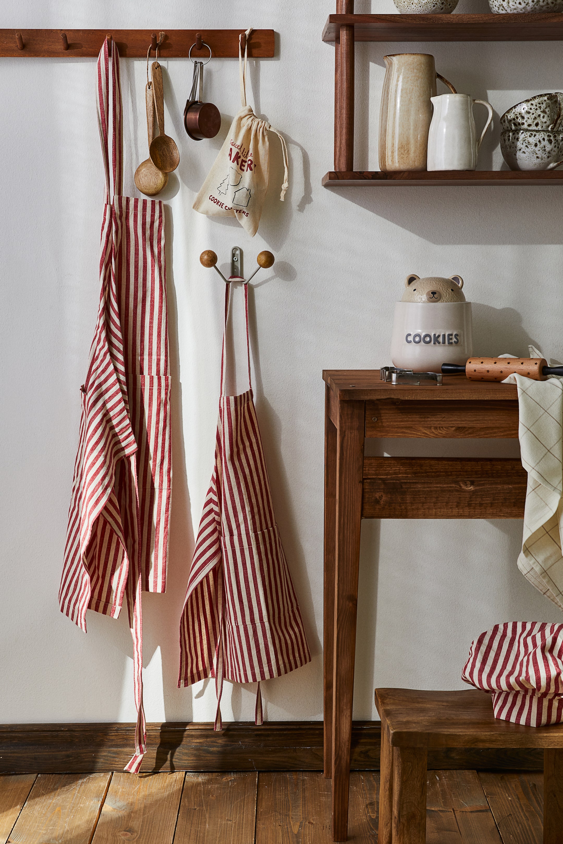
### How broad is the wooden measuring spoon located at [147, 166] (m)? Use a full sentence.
The real width of the wooden measuring spoon located at [147, 166] is roughly 0.05 metres.

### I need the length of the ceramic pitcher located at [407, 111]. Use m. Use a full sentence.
Tip to tip, the ceramic pitcher located at [407, 111] measures about 0.20 metres.

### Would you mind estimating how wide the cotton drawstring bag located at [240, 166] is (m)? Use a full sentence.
Width-wise, the cotton drawstring bag located at [240, 166] comes in at 0.13 metres.

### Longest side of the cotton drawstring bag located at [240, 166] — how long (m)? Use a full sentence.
The true length of the cotton drawstring bag located at [240, 166], not its pixel size, is 0.36 metres.

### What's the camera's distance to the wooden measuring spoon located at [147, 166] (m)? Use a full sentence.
The image puts the wooden measuring spoon located at [147, 166] at a depth of 1.92 metres.

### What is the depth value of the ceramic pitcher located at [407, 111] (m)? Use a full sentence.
From the viewpoint of this photo, the ceramic pitcher located at [407, 111] is 1.83 metres away.

